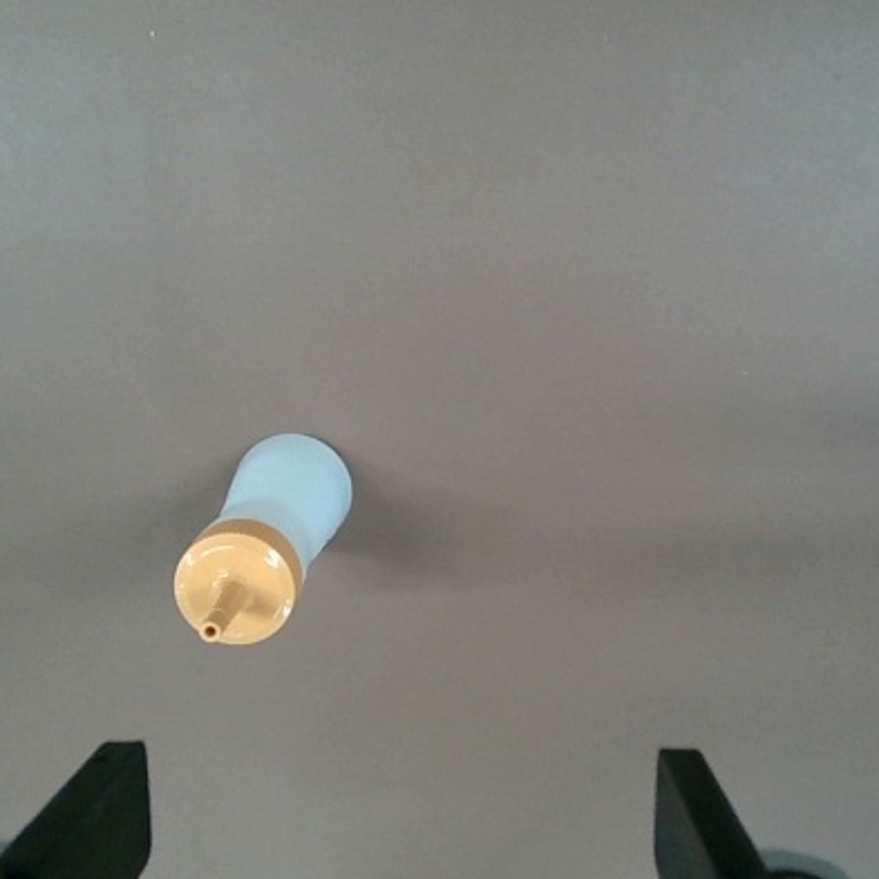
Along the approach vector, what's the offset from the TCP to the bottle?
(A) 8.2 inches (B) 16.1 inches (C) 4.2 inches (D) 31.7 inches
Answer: (A)
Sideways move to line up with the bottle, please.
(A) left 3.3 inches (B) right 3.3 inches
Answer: (A)
